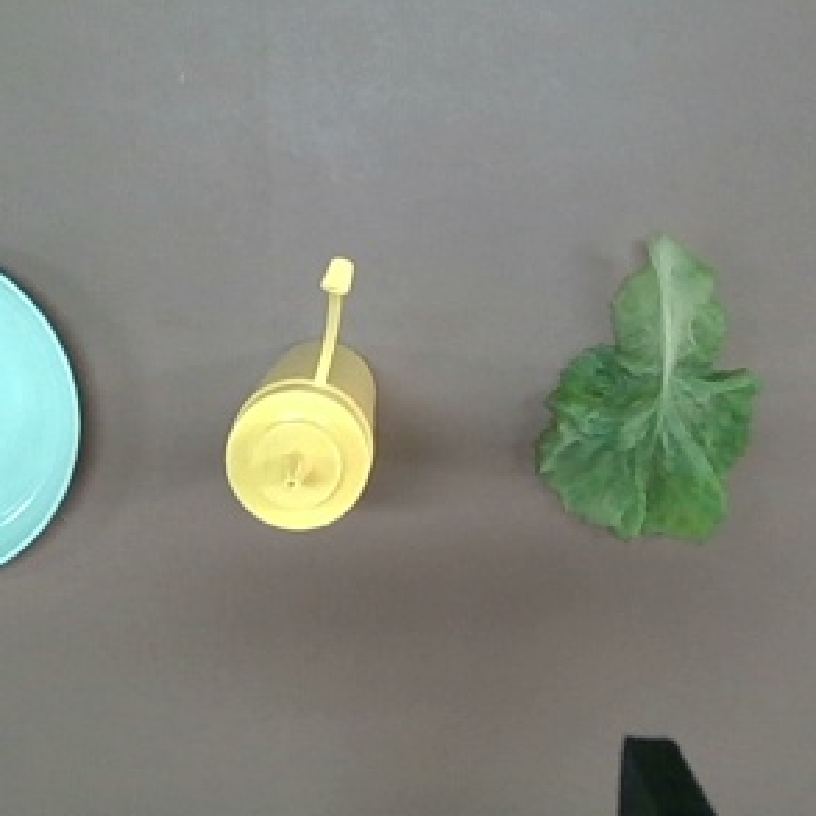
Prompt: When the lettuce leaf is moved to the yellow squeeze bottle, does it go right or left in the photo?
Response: left

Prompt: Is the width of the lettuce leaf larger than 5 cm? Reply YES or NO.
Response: YES

